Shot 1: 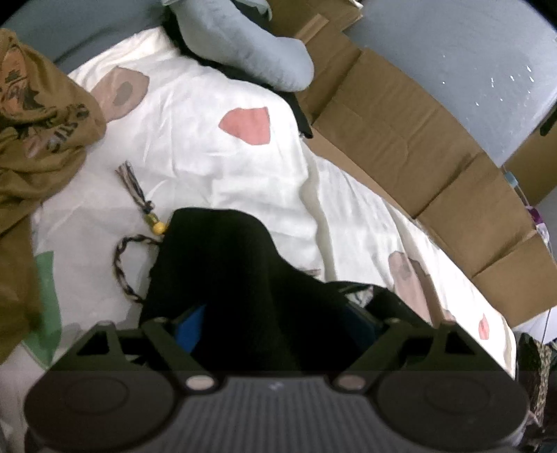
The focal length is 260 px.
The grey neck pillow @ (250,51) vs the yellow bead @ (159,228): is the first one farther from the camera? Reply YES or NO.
YES
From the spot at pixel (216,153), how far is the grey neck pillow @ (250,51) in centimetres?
16.5 centimeters
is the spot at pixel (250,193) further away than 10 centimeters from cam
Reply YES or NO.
YES
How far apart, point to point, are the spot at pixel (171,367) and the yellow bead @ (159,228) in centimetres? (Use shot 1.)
15.0 centimeters
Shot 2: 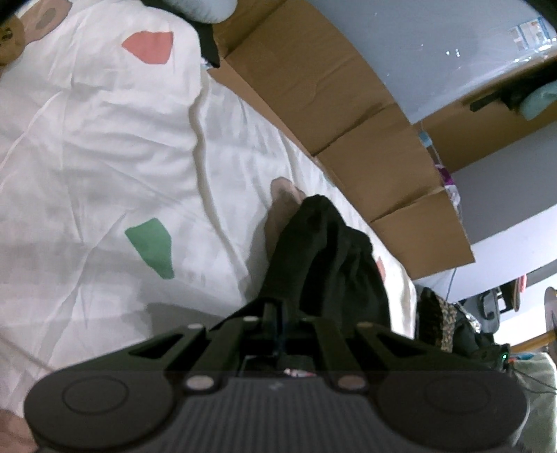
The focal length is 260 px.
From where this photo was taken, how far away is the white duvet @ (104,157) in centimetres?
18.6 centimeters
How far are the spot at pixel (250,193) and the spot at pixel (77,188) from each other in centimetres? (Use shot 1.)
17.5 centimeters
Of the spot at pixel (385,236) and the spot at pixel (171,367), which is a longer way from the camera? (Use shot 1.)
The spot at pixel (385,236)
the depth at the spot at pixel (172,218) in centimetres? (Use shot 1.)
19.5 centimeters
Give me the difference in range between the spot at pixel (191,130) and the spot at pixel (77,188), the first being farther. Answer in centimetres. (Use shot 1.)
7.5 centimeters
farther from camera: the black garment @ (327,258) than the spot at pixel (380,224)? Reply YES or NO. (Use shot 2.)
NO
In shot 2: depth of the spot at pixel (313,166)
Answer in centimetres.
47.3 centimeters
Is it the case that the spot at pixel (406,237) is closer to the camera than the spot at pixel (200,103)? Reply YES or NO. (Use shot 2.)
NO
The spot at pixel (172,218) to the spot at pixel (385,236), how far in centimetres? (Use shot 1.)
28.9 centimeters
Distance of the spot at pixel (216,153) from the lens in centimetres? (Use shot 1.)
25.5 centimeters
